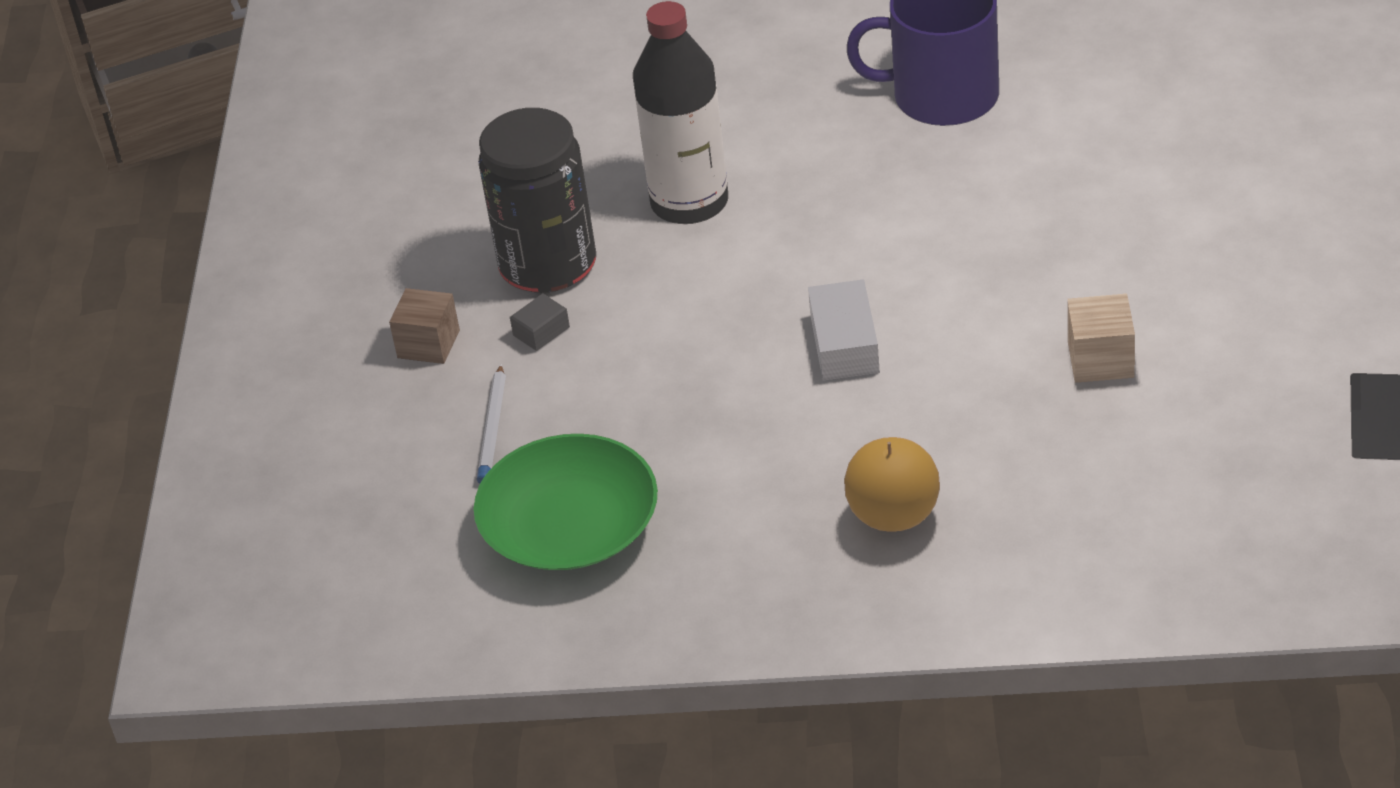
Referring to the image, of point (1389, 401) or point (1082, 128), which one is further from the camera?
point (1082, 128)

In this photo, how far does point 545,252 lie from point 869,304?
250mm

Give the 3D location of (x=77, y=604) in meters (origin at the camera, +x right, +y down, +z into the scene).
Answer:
(-0.710, 0.240, 3.335)

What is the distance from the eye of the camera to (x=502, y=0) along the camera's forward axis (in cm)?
254.2

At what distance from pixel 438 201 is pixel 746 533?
457 mm

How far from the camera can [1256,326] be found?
2165mm

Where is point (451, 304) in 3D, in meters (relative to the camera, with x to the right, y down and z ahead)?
(-0.189, -0.068, 2.218)

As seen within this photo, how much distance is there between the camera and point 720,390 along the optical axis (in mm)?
2170

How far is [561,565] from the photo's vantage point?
2023 mm

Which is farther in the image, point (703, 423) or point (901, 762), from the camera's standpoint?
point (901, 762)

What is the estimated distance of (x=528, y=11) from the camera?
2.527 metres

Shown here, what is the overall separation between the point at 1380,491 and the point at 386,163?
2.805ft

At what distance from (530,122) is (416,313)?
168 millimetres

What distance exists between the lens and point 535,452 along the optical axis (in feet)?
6.931

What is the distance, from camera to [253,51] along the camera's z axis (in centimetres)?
252.3

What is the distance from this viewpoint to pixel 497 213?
7.269 ft

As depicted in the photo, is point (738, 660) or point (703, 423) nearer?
point (738, 660)

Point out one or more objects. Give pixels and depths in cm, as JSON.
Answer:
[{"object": "block", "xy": [424, 326], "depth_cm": 219.4}, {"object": "pencil", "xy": [491, 423], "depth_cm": 215.4}]
